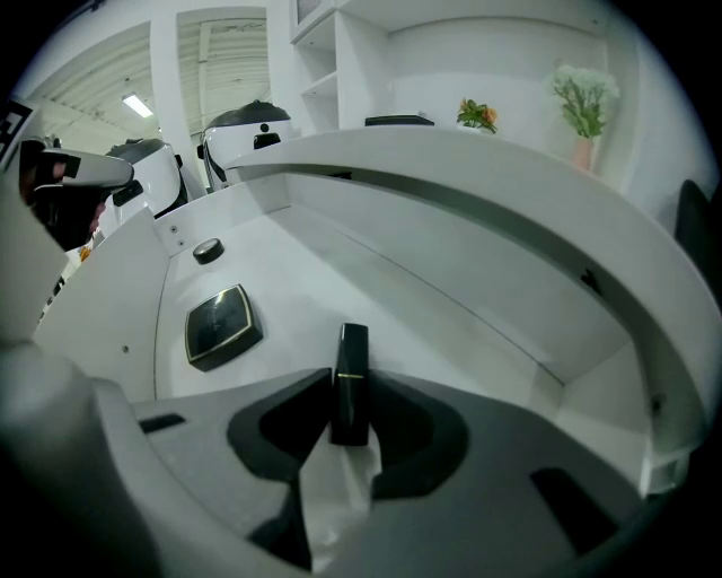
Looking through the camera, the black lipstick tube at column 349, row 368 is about 106 mm away.
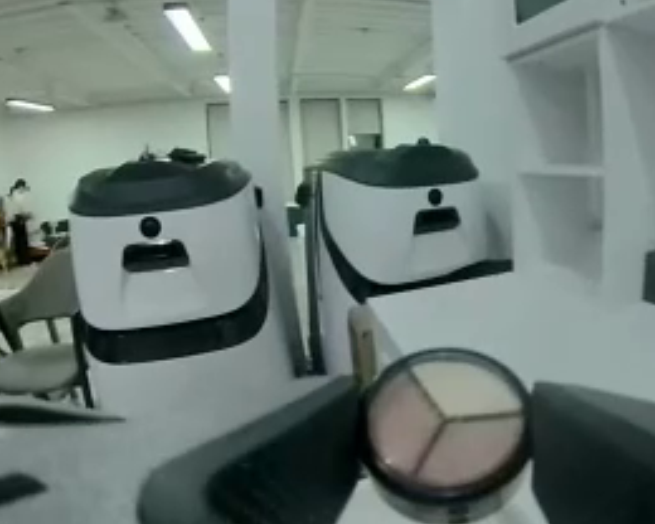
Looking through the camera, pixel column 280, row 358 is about 1234 mm away.
